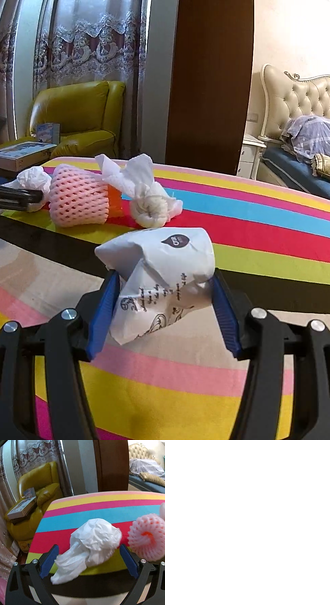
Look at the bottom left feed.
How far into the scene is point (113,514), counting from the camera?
The depth of point (113,514) is 19.9 cm.
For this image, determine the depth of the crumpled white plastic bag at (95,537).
The camera sees the crumpled white plastic bag at (95,537) at a depth of 9.3 cm.
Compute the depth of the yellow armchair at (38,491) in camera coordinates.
The yellow armchair at (38,491) is at a depth of 104.2 cm.
